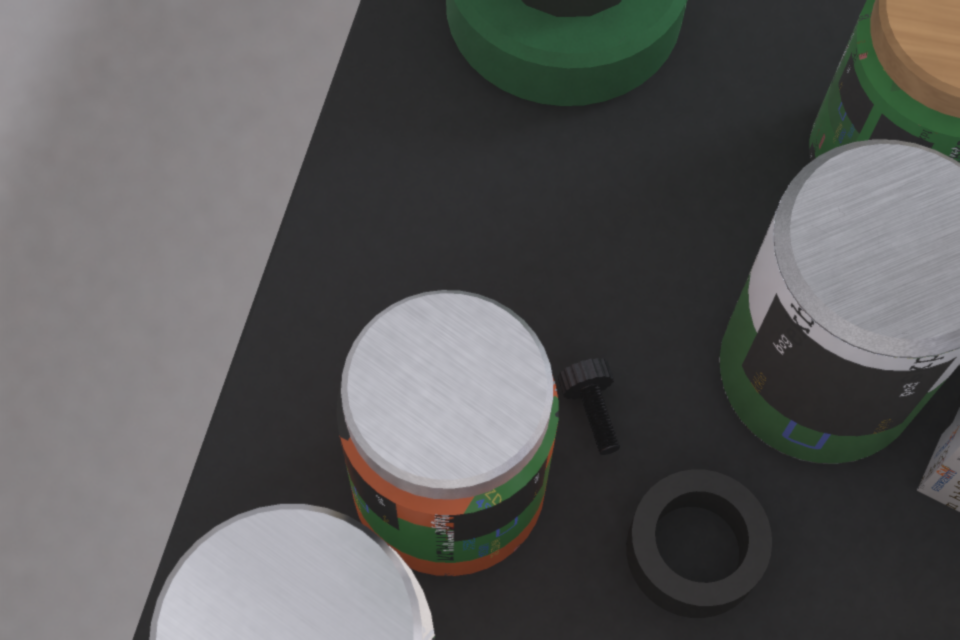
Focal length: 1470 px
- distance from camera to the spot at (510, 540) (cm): 49.0
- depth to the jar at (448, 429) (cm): 42.6
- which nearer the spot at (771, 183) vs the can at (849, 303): can at (849, 303)
